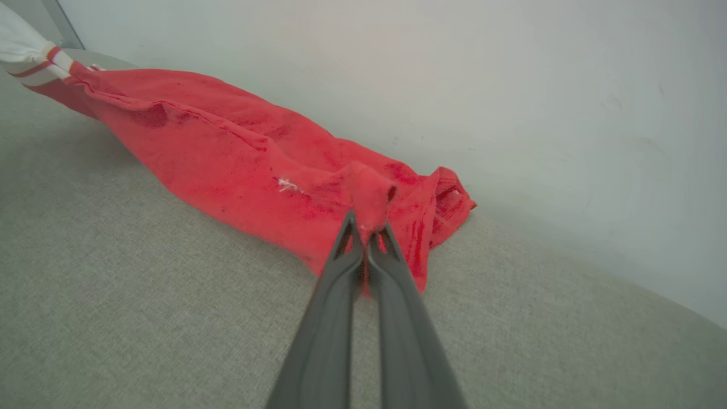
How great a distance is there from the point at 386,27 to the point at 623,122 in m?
0.287

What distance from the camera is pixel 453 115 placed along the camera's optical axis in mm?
367

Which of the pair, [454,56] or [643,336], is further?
[454,56]

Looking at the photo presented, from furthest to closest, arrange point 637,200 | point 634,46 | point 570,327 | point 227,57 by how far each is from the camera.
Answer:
1. point 227,57
2. point 637,200
3. point 634,46
4. point 570,327

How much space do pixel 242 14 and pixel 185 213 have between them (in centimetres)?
36.0

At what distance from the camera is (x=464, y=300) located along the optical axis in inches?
8.32

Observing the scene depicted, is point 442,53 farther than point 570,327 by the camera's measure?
Yes

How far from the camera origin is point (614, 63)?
0.850ft

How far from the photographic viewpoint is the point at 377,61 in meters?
0.371

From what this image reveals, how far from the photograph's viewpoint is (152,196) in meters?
0.240

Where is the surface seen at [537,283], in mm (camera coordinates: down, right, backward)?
(72, 152, -235)

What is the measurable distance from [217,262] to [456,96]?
325 mm

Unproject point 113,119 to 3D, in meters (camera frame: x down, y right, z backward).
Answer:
(-0.063, -0.191, -0.207)

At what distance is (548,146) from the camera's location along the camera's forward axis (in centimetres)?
33.5

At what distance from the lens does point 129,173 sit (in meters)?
0.256

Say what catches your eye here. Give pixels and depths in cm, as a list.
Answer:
- garment [238, 153]: 17.8 cm
- pale wall [454, 68]: 33.2 cm

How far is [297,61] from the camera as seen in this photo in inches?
16.91

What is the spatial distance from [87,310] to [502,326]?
28.5 centimetres
